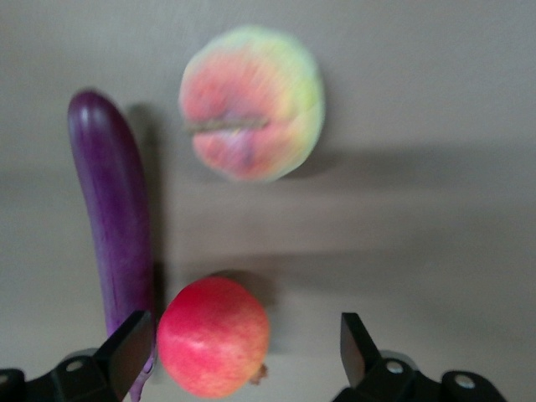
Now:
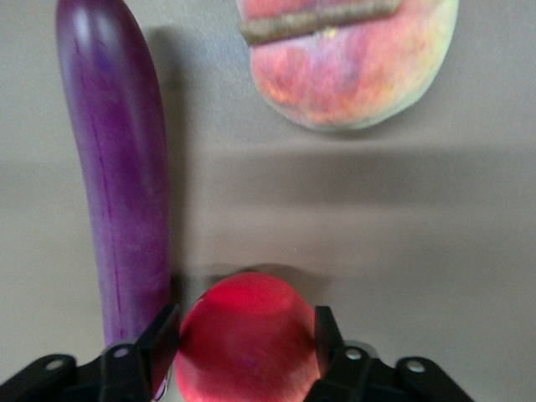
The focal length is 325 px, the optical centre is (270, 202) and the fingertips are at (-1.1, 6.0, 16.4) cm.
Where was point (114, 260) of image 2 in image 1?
[111, 270]
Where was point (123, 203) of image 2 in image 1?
[116, 231]
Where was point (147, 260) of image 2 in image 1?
[135, 269]
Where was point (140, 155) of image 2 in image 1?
[126, 198]
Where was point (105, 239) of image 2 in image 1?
[104, 256]
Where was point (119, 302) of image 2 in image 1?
[115, 300]
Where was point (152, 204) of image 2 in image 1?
[137, 230]
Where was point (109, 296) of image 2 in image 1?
[108, 296]
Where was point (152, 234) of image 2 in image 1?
[138, 250]
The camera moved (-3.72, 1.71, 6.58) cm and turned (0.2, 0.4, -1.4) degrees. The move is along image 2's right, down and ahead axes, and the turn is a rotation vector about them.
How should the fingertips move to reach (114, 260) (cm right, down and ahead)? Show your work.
In image 1: (111, 270)
Lens distortion: small
Without the rotation = (111, 270) rotated by (-0.2, -0.4, 1.4) degrees = (106, 267)
Parallax in x = 106 - 114 = -8 px, too small to triangulate
Estimated depth ≈ 16.2 cm
Right of the camera = (x - centre x) * depth / focal length = (114 - 270) * 16.2 / 325 = -7.8 cm
Down from the camera = (y - centre y) * depth / focal length = (260 - 202) * 16.2 / 325 = 2.9 cm
Offset = (right, down, depth) - fingertips = (-7.8, 2.9, 16.2) - (-1.1, 6.0, 16.4) = (-6.7, -3.1, -0.2) cm
Between the fingers? no
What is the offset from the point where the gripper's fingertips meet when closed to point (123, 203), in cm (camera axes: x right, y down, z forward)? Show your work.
In image 1: (116, 231)
Lens distortion: small
Without the rotation = (116, 231) rotated by (-0.2, -0.4, 1.4) degrees = (112, 228)
Parallax in y = 228 - 203 = 25 px
Pixels from centre = 228 - 202 = 26 px
Depth = (focal length * move down - pixels from centre * move ahead) / parallax = (325 * 1.71 - 26 * 6.58) / 25 = (555.75 - 171.08) / 25 = 384.67 / 25 = 15.4 cm
Right of the camera = (x - centre x) * depth / focal length = (123 - 270) * 15.4 / 325 = -7.0 cm
Down from the camera = (y - centre y) * depth / focal length = (203 - 202) * 15.4 / 325 = 0.0 cm
Offset = (right, down, depth) - fingertips = (-7.0, 0.0, 15.4) - (-1.1, 6.0, 16.4) = (-5.9, -6.0, -1.0) cm
Between the fingers? no
